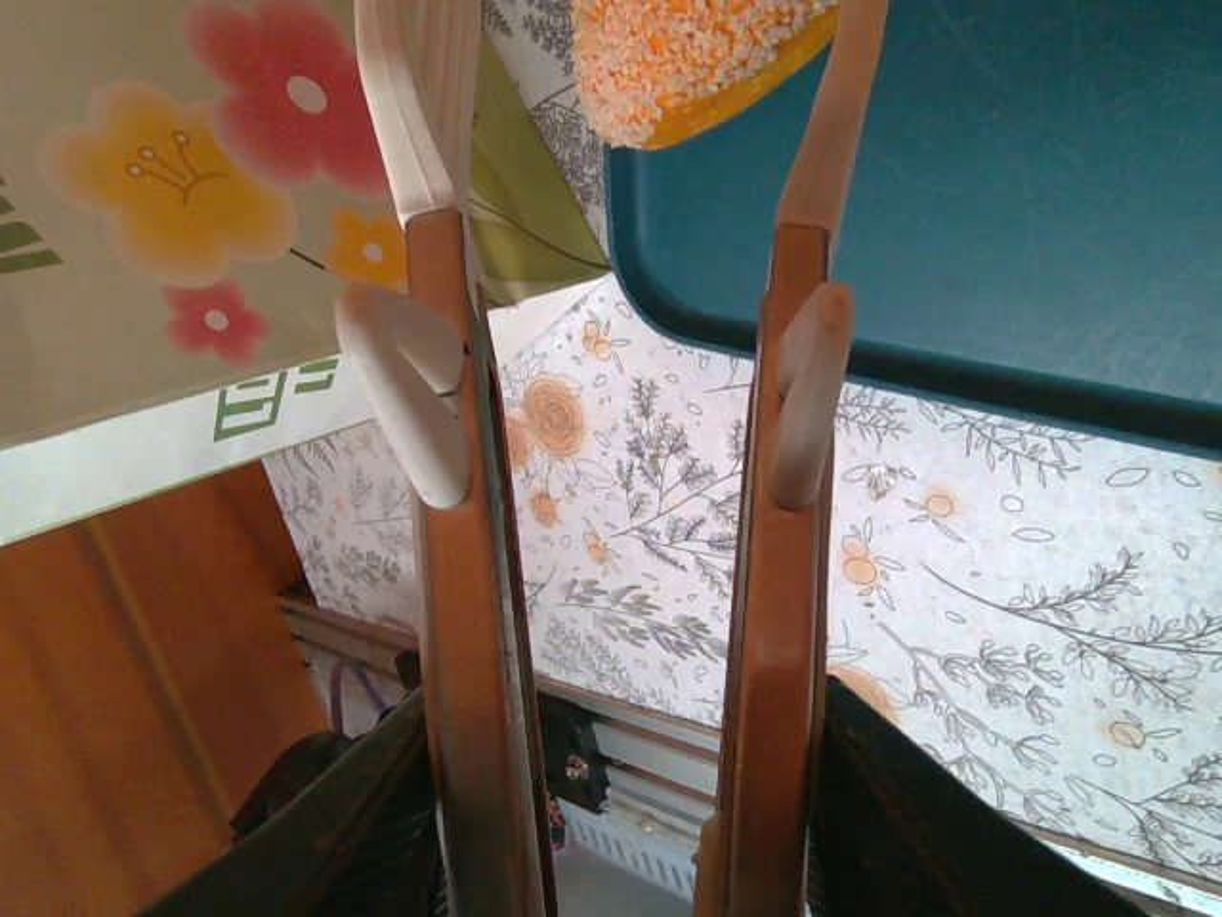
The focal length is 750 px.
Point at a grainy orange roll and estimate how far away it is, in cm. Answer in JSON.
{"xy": [697, 58], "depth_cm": 18.1}
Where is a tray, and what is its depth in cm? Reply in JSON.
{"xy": [991, 172], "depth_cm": 19.1}
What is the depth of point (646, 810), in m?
0.42
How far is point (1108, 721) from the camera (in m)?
0.23
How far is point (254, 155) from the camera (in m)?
0.21
